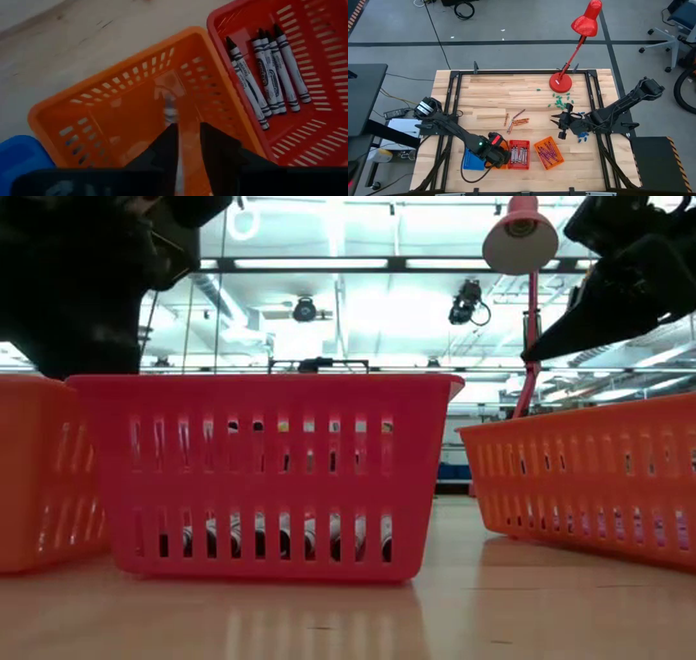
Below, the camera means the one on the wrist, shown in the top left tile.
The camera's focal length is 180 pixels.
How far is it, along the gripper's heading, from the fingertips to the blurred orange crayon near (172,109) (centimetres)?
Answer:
5.7 centimetres
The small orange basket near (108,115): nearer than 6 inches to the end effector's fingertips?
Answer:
Yes
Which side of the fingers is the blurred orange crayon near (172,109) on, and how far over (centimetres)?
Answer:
Left by 1.3 centimetres
